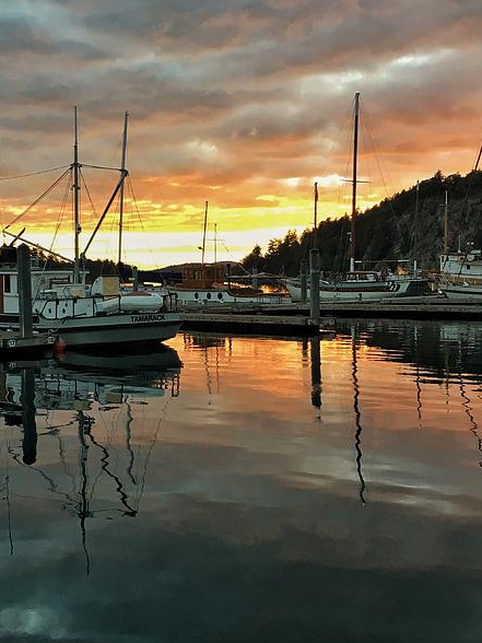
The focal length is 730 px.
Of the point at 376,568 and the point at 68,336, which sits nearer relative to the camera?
the point at 376,568

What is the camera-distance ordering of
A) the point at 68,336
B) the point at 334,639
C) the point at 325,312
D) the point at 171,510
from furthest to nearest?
1. the point at 325,312
2. the point at 68,336
3. the point at 171,510
4. the point at 334,639

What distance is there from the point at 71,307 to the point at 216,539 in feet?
85.0

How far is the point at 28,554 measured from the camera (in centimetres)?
837

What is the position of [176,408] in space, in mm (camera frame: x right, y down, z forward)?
(-1648, 2220, 18555)

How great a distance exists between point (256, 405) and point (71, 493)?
859 centimetres

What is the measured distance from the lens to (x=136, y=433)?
15.2m

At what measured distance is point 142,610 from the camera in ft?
22.8

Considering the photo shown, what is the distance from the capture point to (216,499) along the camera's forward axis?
10565mm

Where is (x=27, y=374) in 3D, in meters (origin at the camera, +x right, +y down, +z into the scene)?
(-7.49, 1.87, 25.47)

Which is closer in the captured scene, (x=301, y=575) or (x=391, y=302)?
(x=301, y=575)

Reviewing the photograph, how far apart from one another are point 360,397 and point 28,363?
586 inches

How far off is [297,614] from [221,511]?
10.7ft

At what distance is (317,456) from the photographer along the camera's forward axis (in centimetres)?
1306

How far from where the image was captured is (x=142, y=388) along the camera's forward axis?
22.1 m

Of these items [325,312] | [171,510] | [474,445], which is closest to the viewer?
[171,510]

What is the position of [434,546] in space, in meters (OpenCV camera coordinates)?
(2.26, 2.63, 8.57)

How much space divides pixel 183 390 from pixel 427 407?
730cm

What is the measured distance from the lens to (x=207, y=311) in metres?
57.3

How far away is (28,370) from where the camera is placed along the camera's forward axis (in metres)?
26.7

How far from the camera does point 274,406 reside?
18.8 m

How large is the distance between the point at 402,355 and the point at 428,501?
20.0 m
